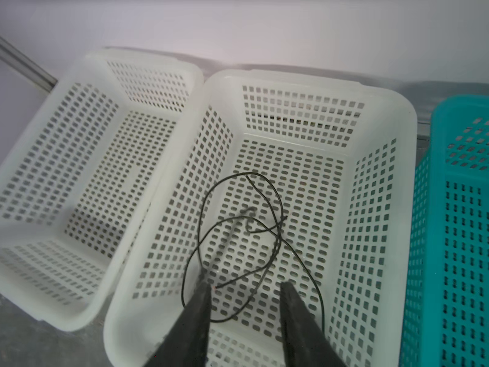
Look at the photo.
[request] right of the claw: the teal basket at (468, 325)?
[reply] yep
[request] Give the vertical distance between the gripper's pointing direction and the teal basket at (468, 325) in the hand-mounted camera view. A rough figure will do.
[reply] 17 centimeters down in the wrist view.
[request] Is the gripper currently to the right of the white basket at (49, 230), so that it must move left?
[reply] yep
